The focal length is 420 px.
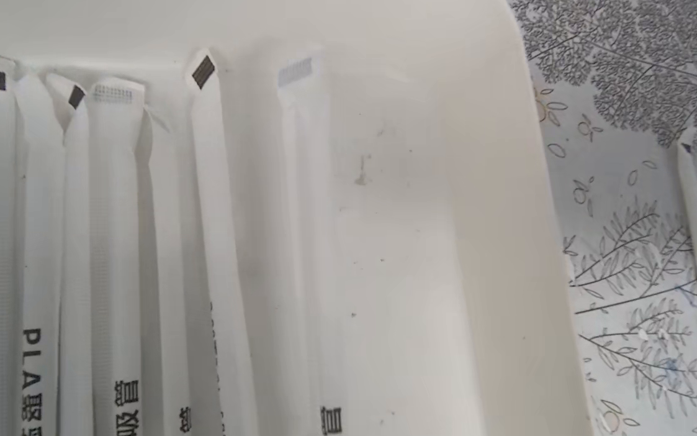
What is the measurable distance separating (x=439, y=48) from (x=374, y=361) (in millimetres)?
99

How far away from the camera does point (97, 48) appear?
0.407 ft

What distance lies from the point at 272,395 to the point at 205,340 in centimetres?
2.5

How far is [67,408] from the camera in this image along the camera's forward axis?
9.8cm

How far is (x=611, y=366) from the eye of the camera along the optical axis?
0.159 m

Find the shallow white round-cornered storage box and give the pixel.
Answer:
[473, 222]

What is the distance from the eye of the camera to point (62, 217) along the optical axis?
0.111 m

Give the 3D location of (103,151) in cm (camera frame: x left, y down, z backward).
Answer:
(6.9, -1.7, -11.9)

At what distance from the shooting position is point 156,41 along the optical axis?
5.04 inches

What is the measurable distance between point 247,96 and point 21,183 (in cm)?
6.7

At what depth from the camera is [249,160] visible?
0.433ft

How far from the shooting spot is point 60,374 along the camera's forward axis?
100 millimetres

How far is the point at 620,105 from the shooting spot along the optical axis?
0.194m

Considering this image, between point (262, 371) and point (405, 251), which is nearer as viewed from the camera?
point (262, 371)

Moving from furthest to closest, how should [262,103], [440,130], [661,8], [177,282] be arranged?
[661,8]
[440,130]
[262,103]
[177,282]

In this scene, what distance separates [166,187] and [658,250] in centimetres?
19.3

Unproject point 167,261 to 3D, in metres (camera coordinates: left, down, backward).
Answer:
(0.052, 0.012, -0.117)
